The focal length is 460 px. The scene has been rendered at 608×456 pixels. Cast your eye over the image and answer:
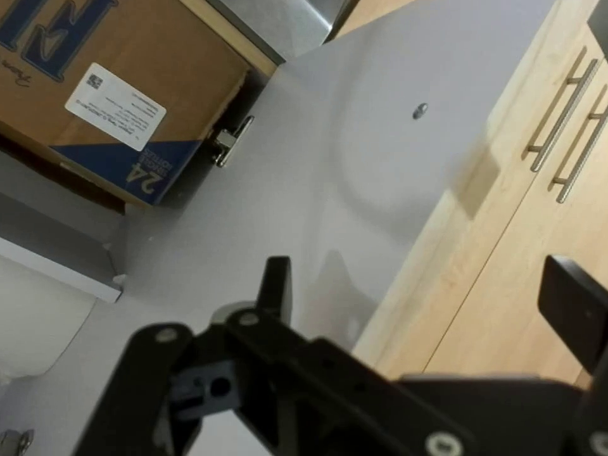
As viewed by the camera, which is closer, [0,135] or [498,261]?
[0,135]

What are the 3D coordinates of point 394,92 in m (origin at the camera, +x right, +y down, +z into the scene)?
(0.047, -0.071, 0.240)

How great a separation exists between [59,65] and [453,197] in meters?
0.441

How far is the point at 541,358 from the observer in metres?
0.744

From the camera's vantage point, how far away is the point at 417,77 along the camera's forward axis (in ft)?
0.744

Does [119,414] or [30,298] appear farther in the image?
[30,298]

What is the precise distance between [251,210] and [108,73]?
260 mm

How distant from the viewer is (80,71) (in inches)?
18.53

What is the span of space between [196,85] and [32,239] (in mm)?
261

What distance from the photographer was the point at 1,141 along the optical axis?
0.569 meters

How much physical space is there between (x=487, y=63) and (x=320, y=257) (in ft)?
0.347

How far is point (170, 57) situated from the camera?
19.83 inches

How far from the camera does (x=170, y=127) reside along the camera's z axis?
523 mm

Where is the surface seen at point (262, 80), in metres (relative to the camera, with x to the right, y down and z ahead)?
(-0.048, -0.172, 0.546)

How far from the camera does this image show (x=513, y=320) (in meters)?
0.696

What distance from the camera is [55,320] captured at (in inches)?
23.59

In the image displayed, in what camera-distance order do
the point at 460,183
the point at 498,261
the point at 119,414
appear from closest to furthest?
the point at 119,414 → the point at 460,183 → the point at 498,261

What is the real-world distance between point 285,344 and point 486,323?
0.644 meters

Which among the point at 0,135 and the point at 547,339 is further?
the point at 547,339

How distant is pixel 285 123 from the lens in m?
0.387

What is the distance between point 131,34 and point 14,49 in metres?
0.104

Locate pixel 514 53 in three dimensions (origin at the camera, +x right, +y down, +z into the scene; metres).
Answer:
(0.077, -0.064, 0.166)

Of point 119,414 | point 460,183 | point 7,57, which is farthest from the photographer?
point 7,57
